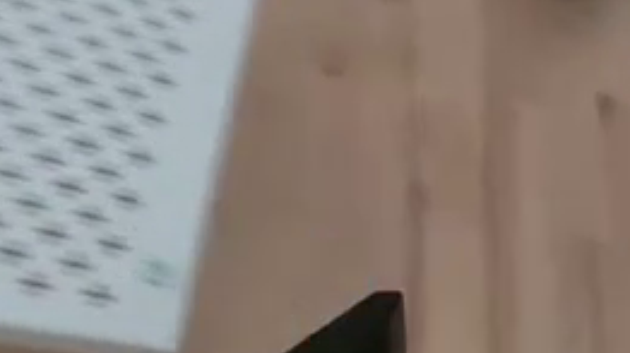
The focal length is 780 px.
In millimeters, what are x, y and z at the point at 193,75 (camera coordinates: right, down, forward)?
(-39, -34, 282)

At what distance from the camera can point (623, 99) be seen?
1.811 feet

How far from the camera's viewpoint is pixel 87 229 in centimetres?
24.2

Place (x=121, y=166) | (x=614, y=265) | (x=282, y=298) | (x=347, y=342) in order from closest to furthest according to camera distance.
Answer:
(x=347, y=342) → (x=121, y=166) → (x=282, y=298) → (x=614, y=265)

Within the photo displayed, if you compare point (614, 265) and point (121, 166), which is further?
point (614, 265)

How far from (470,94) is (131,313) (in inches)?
13.01

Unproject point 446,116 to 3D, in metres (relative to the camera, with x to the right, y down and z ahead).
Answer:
(0.084, -0.038, 0.494)

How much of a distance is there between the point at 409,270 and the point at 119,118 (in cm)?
20.8

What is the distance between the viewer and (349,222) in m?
0.432

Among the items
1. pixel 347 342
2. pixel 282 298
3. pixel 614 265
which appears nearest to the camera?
pixel 347 342

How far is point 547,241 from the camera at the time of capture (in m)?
0.461

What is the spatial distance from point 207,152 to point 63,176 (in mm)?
43

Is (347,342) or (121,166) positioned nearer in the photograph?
(347,342)

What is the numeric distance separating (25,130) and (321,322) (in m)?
0.188

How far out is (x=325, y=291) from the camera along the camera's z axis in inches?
15.99

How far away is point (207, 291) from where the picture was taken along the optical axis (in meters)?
0.391

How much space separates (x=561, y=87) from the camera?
0.539 metres

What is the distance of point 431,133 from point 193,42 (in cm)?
22.5

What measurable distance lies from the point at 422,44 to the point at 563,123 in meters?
0.112

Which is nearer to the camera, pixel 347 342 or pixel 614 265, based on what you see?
pixel 347 342

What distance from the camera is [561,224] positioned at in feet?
1.544

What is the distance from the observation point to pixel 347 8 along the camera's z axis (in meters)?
0.522

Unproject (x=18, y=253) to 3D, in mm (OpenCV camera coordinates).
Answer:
(-78, 21, 233)
